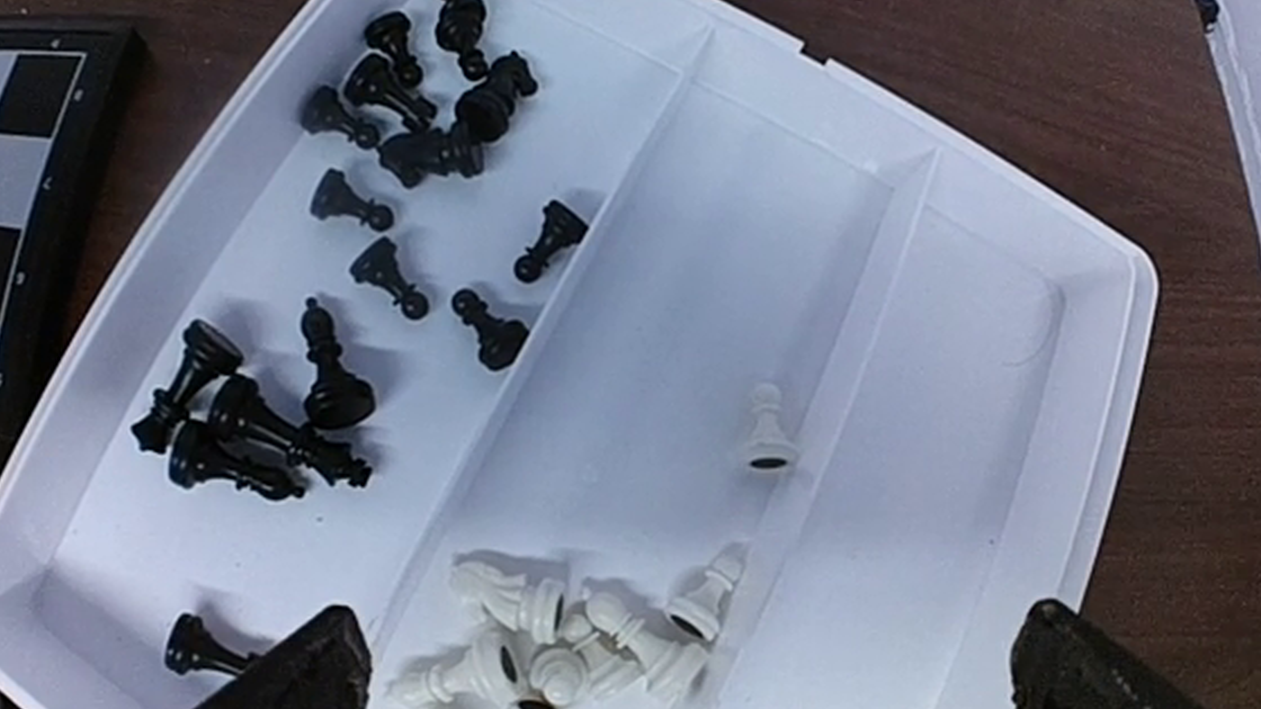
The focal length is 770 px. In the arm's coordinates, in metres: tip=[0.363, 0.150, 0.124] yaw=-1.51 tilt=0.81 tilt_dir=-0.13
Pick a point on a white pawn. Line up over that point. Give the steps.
White pawn: at (674, 665)
Going straight down, the gripper lands at: (619, 603)
Offset right in the picture ~ 0.013 m
Offset up in the picture ~ -0.017 m
Picture right, in the arm's axes = (cos(yaw), sin(yaw)) = (cos(-1.51), sin(-1.51)) = (0.061, -0.998)
Picture up, in the arm's axes = (-sin(yaw), cos(yaw)) = (0.998, 0.061)
Move = offset right * picture right + offset up * picture up = 0.013 * (0.061, -0.998) + (-0.017) * (0.998, 0.061) = (-0.016, -0.014) m
Goal = tip + move = (0.363, 0.150) + (-0.016, -0.014) = (0.347, 0.136) m
Distance to move = sqrt((-0.016)**2 + (-0.014)**2) = 0.021 m
Lined up to begin with (within 0.02 m)? 0.021 >= 0.02, so no
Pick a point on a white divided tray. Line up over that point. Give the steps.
White divided tray: at (798, 235)
Going straight down, the gripper lands at: (619, 603)
Offset right in the picture ~ 0.057 m
Offset up in the picture ~ 0.110 m
Picture right, in the arm's axes = (cos(yaw), sin(yaw)) = (cos(-1.51), sin(-1.51)) = (0.061, -0.998)
Picture up, in the arm's axes = (-sin(yaw), cos(yaw)) = (0.998, 0.061)
Move = offset right * picture right + offset up * picture up = 0.057 * (0.061, -0.998) + 0.110 * (0.998, 0.061) = (0.113, -0.050) m
Goal = tip + move = (0.363, 0.150) + (0.113, -0.050) = (0.476, 0.100) m
Distance to move = sqrt(0.113**2 + (-0.050)**2) = 0.124 m
Lined up to begin with (within 0.02 m)? 0.124 >= 0.02, so no
